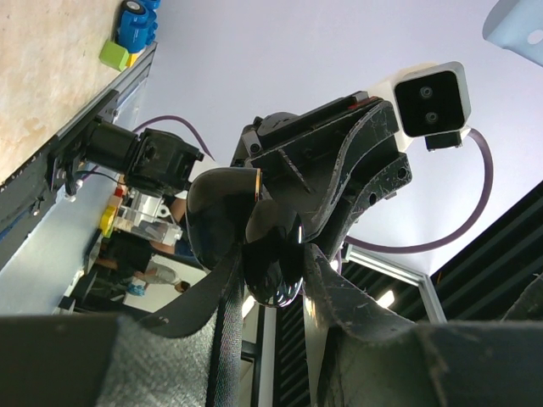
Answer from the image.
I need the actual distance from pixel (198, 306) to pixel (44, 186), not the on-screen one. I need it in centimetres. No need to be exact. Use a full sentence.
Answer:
The real-world distance between pixel (198, 306) and pixel (44, 186) is approximately 43 cm.
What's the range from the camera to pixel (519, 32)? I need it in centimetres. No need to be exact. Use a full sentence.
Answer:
The z-distance from the camera to pixel (519, 32) is 49 cm.
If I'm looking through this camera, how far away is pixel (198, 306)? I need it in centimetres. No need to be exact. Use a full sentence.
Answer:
The camera is separated from pixel (198, 306) by 8 cm.
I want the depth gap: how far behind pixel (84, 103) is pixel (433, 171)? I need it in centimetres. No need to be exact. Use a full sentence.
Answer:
Taking pixel (84, 103) as the reference, pixel (433, 171) is farther away by 42 cm.
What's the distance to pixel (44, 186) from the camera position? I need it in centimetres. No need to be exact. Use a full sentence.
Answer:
In camera coordinates, pixel (44, 186) has a depth of 43 cm.
